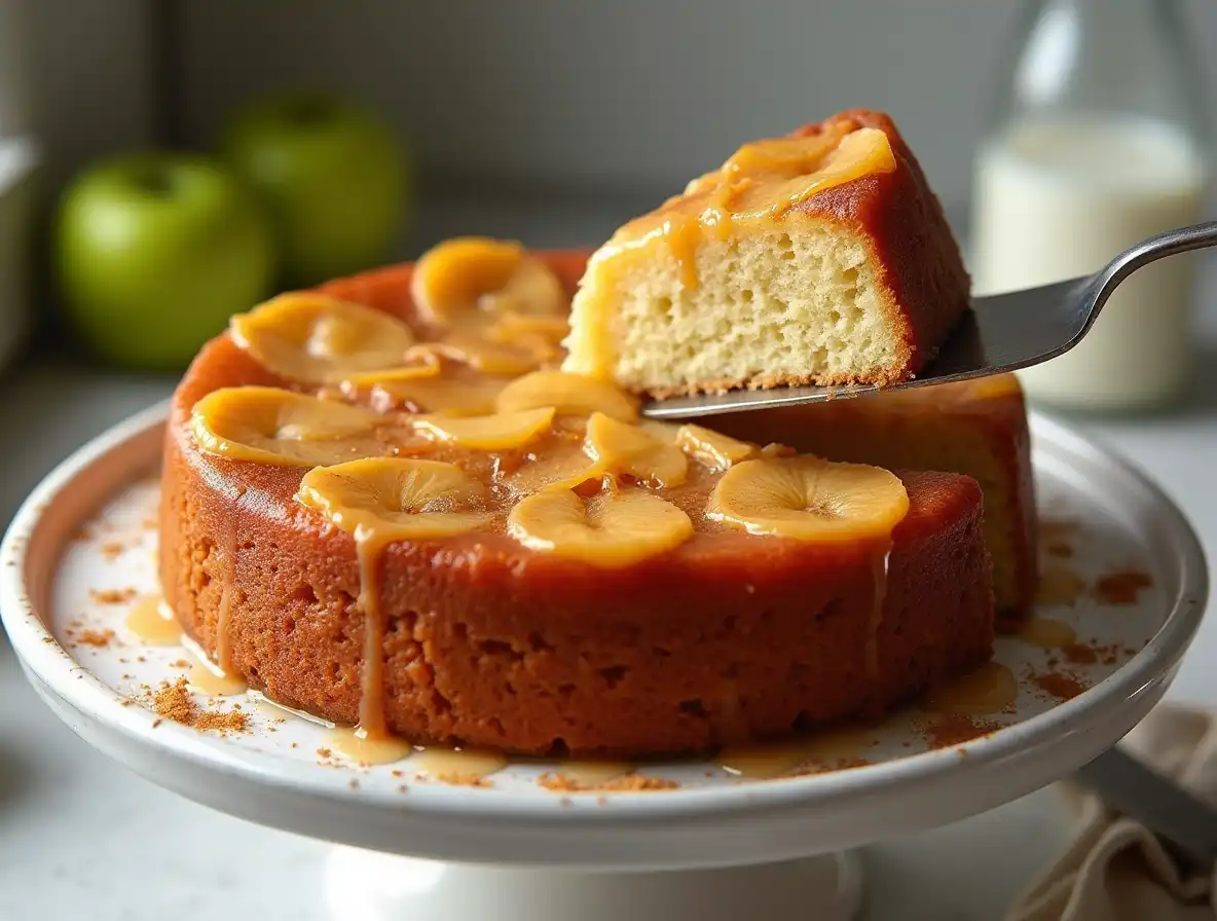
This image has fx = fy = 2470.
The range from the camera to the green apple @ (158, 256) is 36.3 inches.
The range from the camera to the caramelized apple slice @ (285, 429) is 23.9 inches.
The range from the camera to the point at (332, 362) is 25.7 inches.
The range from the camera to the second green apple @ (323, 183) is 40.1 inches.
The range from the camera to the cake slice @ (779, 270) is 23.4 inches.
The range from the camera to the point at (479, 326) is 27.0 inches.
